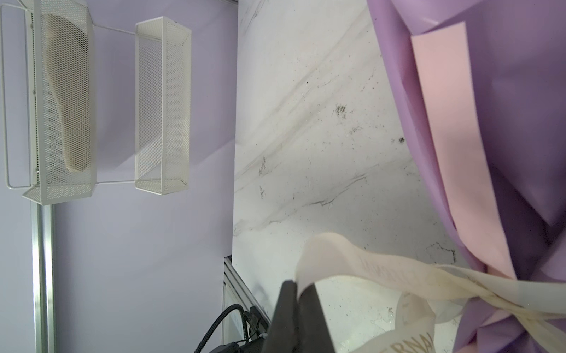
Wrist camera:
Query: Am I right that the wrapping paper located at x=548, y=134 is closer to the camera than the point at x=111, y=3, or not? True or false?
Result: true
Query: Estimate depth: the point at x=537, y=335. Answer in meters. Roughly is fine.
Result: 0.12 m
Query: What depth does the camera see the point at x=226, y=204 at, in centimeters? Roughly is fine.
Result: 74 cm
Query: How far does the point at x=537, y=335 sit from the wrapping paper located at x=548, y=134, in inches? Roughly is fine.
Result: 4 in
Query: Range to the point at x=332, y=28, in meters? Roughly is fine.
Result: 0.32 m
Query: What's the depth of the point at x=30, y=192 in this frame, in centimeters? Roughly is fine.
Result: 46 cm
